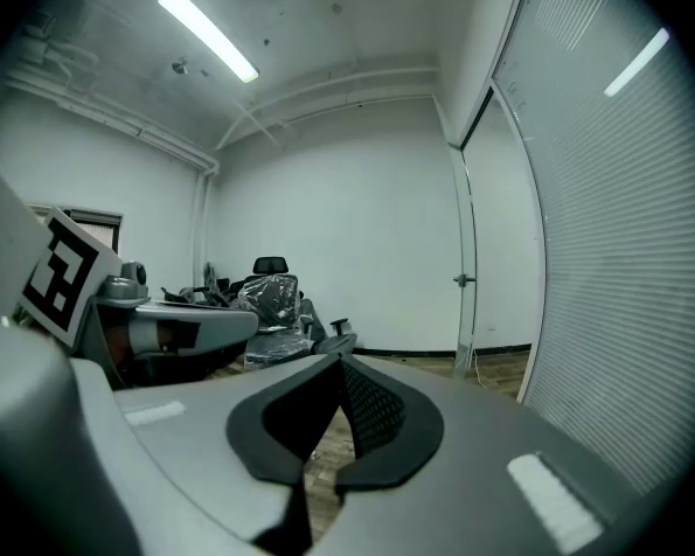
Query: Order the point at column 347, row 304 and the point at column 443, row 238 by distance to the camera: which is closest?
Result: the point at column 443, row 238
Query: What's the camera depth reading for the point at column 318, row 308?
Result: 1.96 m
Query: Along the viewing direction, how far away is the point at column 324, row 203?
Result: 1.88 m
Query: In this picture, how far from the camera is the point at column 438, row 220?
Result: 1.58 m
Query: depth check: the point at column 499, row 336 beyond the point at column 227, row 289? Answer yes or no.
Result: no
